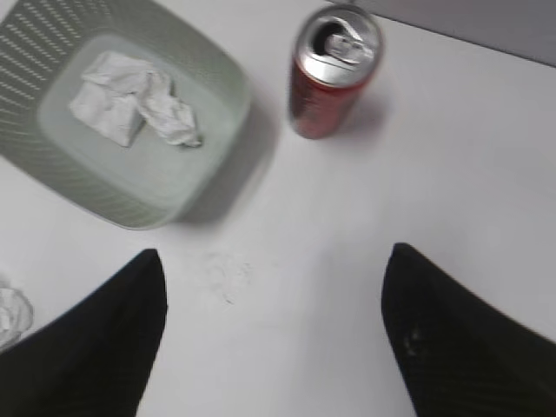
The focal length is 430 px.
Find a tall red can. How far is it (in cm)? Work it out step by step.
Position in the image: (339, 45)
Edges: (293, 56), (365, 86)
Apparent size = √((365 − 293)² + (86 − 56)²) = 78 px
True size ≈ 4.8 cm
Depth = focal length × true size / apparent size = 430 × 4.8 / 78 = 26.5 cm
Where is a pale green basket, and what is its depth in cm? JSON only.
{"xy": [143, 186], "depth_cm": 39.2}
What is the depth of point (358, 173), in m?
0.389
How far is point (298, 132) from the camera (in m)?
0.388
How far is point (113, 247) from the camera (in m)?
0.385
